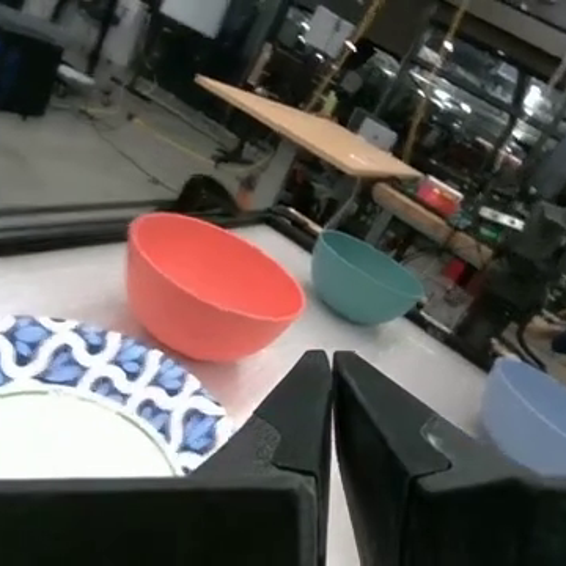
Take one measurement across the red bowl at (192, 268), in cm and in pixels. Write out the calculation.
True size ≈ 13.4 cm
Opposite edges: (128, 249), (279, 335)
Size in pixels = √((279 − 128)² + (335 − 249)²) = 174 px
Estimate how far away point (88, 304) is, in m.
0.413
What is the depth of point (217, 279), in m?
0.493
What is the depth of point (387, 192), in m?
2.426
